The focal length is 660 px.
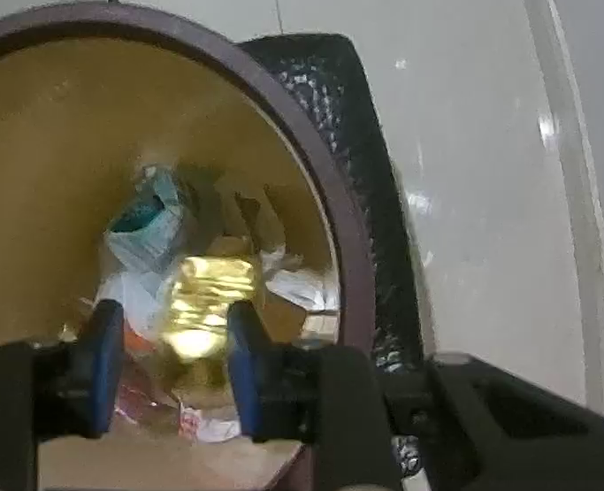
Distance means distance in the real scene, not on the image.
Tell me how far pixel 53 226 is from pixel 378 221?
246 millimetres

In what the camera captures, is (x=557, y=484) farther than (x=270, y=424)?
No

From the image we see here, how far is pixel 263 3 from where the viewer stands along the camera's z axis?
0.780 meters

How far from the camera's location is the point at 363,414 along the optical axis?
0.081 m

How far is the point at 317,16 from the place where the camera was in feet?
2.537

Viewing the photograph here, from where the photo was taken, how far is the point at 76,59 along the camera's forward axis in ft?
0.923

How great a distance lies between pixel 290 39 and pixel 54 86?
279mm

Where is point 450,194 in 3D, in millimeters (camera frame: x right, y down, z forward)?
(172, -55, 743)

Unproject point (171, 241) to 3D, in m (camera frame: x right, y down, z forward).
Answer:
(-0.086, -0.003, 0.429)

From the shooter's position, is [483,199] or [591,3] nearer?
[591,3]

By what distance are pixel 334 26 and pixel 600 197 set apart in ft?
1.230

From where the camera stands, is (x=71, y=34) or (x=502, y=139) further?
(x=502, y=139)

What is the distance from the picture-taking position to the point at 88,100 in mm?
330

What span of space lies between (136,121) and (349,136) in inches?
7.44

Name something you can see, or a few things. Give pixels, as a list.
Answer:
- gold foil wrapper (209, 304)

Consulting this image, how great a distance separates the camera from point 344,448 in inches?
2.84

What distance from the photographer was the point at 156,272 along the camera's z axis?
436 mm

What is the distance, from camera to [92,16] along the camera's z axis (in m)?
0.246
